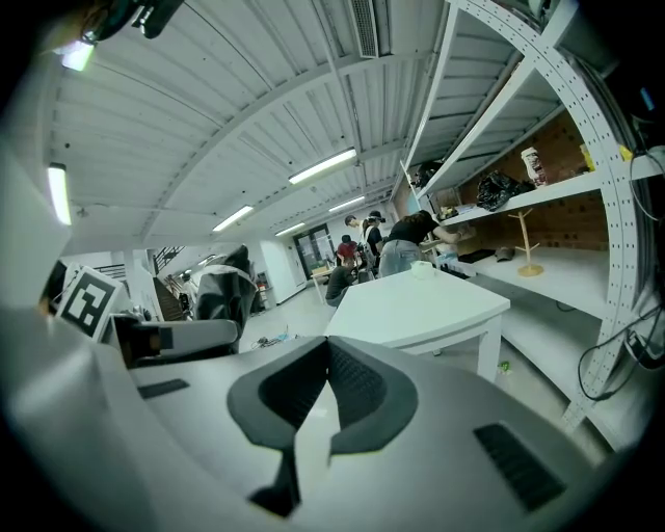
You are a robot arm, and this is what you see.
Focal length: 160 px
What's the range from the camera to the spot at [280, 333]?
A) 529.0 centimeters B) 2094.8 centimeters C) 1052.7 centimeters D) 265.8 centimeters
D) 265.8 centimeters
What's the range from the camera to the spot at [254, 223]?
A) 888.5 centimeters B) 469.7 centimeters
B) 469.7 centimeters
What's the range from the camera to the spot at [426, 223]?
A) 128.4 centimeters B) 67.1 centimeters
A) 128.4 centimeters
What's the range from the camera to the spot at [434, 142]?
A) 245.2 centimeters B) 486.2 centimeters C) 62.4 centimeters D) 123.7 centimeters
D) 123.7 centimeters
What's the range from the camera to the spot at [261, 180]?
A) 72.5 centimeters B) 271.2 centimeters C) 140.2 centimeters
B) 271.2 centimeters
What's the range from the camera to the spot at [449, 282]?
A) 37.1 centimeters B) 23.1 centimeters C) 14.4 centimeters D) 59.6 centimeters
D) 59.6 centimeters
